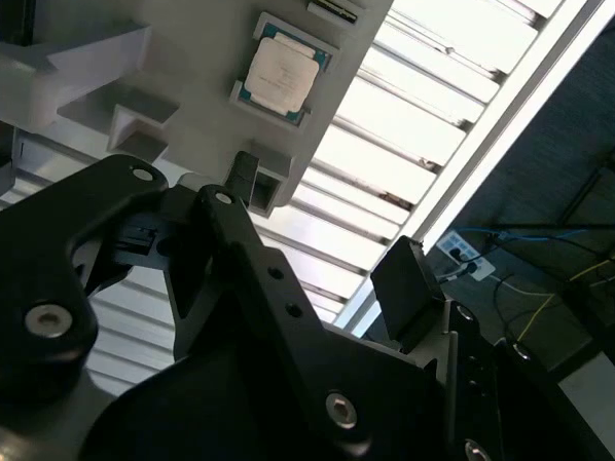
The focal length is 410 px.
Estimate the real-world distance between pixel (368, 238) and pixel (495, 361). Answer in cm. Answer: 26.7
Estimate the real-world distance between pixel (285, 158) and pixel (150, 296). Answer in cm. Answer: 21.3
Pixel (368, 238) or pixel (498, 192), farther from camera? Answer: pixel (498, 192)
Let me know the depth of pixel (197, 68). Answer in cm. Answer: 29.0
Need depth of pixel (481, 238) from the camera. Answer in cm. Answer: 131.5
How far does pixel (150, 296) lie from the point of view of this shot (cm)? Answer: 41.4
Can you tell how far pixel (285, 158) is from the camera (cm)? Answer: 31.7
